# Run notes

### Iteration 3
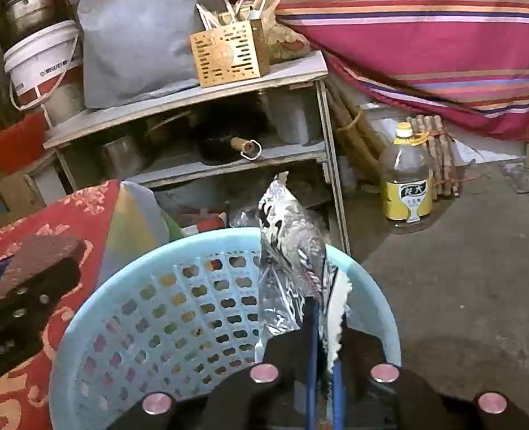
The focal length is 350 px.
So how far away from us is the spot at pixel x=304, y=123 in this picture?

784 mm.

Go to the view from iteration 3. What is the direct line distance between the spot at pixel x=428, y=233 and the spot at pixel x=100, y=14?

1155 mm.

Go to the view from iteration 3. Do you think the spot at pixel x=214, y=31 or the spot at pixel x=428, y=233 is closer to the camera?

The spot at pixel x=214, y=31.


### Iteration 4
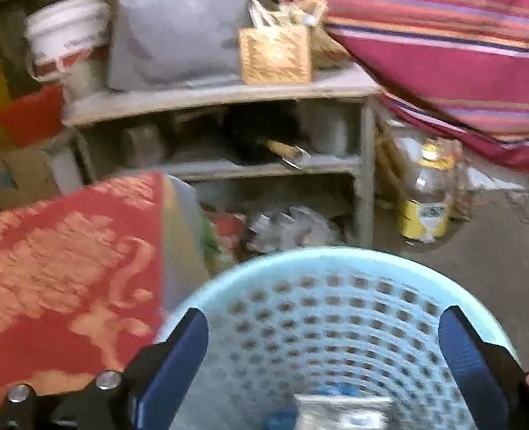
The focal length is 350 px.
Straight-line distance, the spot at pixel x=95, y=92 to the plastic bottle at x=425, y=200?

1079 mm.

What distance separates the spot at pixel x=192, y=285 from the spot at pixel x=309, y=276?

194 mm.

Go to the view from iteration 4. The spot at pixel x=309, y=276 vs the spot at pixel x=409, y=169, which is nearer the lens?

The spot at pixel x=309, y=276.

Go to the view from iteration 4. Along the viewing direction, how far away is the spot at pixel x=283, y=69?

694 mm.

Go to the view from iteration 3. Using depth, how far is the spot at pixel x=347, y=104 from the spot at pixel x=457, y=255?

563 mm.

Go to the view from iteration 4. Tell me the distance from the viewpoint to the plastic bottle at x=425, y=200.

954 mm.

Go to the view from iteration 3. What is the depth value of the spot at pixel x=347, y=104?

1004 mm.

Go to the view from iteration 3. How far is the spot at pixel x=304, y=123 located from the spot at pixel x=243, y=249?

540 mm.

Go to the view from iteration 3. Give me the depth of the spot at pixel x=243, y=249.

313 mm.

